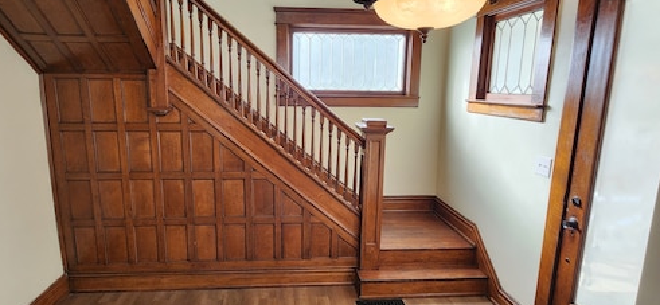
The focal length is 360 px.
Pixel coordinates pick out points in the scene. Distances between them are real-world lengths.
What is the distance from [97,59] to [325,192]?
6.43 ft

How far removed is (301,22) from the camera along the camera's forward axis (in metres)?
3.51

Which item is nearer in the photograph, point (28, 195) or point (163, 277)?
point (28, 195)

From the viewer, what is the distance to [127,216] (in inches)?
107

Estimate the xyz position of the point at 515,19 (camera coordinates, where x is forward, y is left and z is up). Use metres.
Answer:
(2.96, -1.43, 1.04)

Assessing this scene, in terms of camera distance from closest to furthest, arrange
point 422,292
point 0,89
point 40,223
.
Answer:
point 0,89 < point 40,223 < point 422,292

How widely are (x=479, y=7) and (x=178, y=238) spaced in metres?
2.62

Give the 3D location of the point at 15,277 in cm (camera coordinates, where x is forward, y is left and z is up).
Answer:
(215, 208, -83)

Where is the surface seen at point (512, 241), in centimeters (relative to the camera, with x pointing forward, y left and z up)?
(278, -133, -66)

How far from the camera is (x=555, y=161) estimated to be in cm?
237

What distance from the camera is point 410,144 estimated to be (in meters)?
4.00

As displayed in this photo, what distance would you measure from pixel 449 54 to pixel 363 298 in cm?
255

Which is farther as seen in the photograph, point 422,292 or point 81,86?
point 422,292

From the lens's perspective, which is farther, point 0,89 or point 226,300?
point 226,300

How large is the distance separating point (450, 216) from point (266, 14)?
107 inches

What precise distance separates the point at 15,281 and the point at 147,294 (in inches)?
35.8

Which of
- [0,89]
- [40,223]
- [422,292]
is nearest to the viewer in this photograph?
[0,89]

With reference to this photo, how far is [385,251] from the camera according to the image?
10.3 feet

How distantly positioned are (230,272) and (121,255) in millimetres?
902

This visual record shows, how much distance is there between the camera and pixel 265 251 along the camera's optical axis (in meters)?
2.98

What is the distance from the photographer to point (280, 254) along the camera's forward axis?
300 cm

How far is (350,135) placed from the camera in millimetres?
2848

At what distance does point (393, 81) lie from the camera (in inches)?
155
